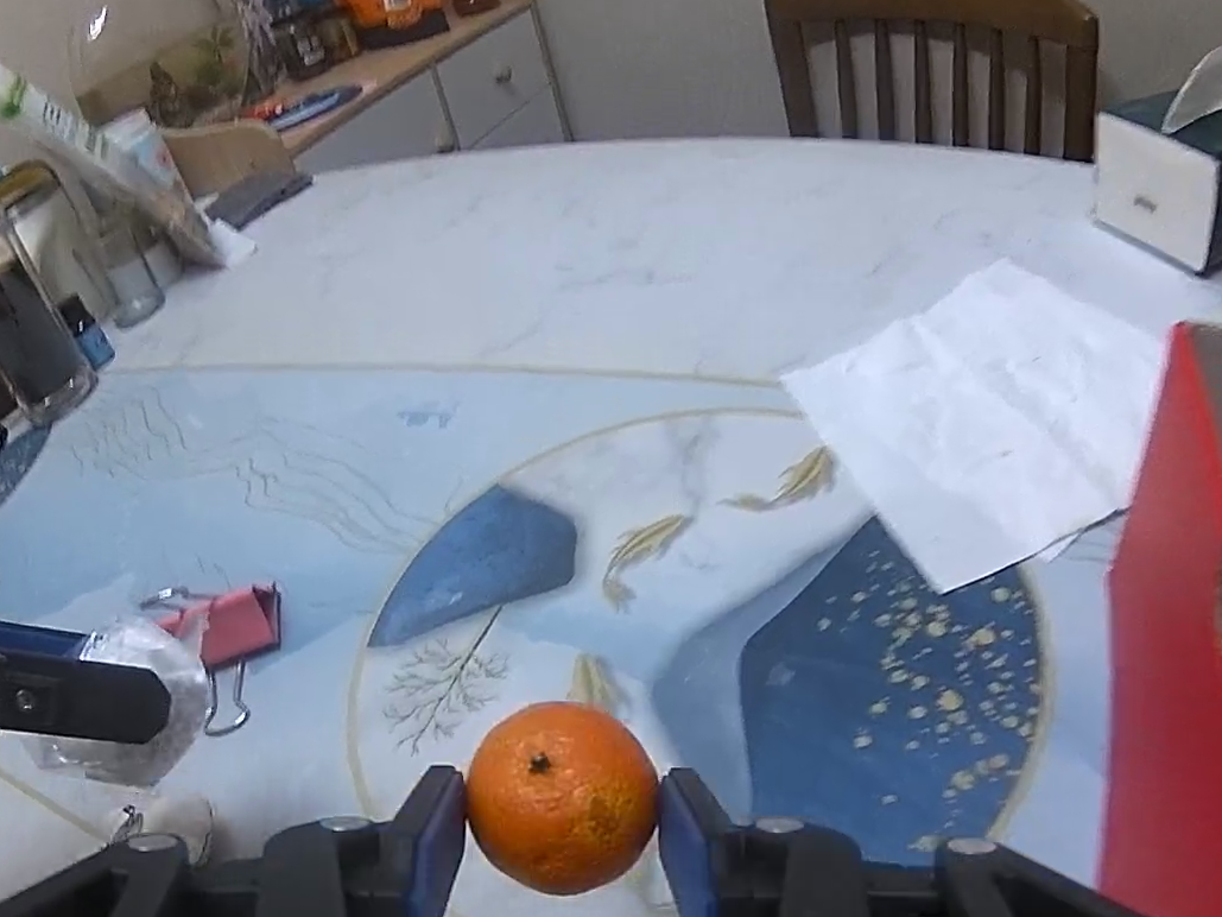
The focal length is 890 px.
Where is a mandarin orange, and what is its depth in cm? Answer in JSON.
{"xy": [563, 797], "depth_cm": 12.9}
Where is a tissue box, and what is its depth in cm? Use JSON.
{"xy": [1179, 191], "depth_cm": 35.6}
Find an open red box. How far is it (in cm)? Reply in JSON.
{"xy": [1179, 670], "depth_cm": 17.1}
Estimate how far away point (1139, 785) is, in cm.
18.8
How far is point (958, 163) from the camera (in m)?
0.505
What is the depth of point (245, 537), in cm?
40.3
